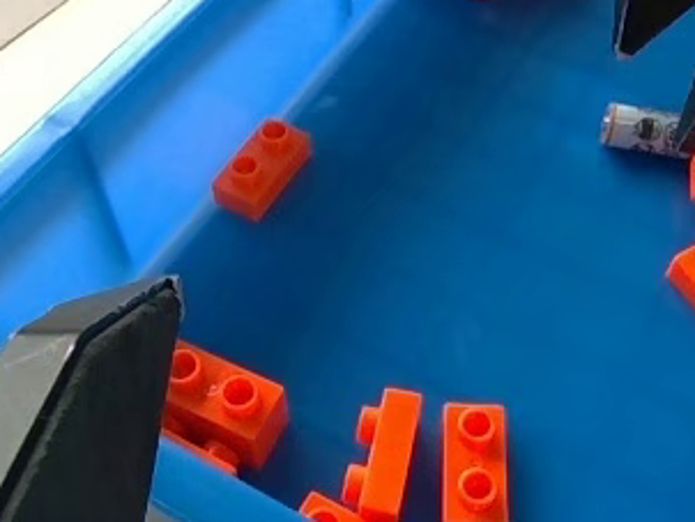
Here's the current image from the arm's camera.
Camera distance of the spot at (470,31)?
About 0.302 m
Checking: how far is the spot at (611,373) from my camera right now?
About 0.227 m
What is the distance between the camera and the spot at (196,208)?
About 0.255 m
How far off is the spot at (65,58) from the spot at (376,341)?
About 0.148 m
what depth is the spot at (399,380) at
About 0.227 m
